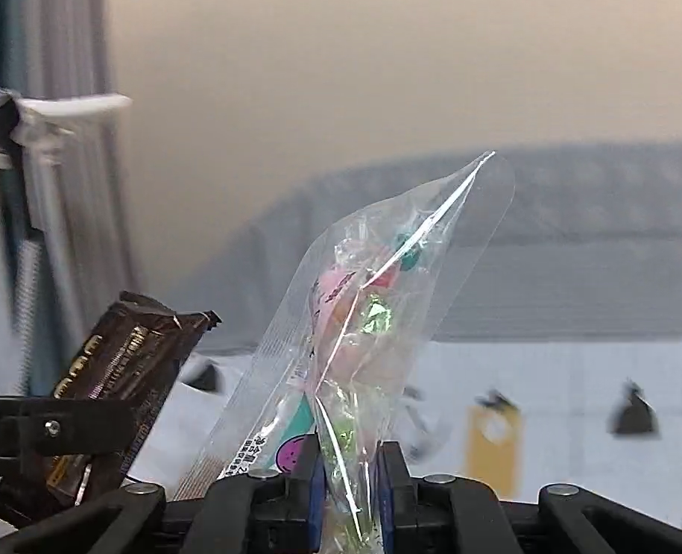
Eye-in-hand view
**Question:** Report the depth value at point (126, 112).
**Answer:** 1138 millimetres

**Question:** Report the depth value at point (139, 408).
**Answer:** 227 millimetres

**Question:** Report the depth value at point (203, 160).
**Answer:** 1071 millimetres

